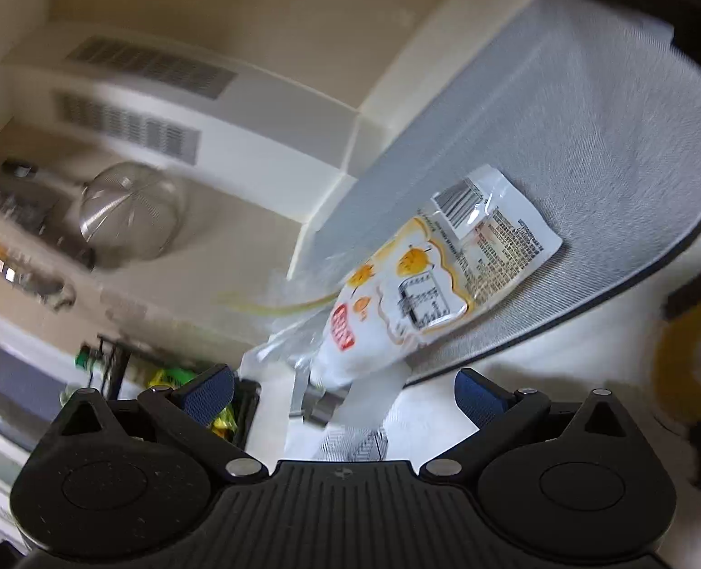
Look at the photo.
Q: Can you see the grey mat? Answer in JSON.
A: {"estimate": true}
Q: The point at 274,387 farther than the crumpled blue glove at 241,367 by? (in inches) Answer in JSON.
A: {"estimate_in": null}
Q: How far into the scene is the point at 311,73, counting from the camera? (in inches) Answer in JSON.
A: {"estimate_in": 18}
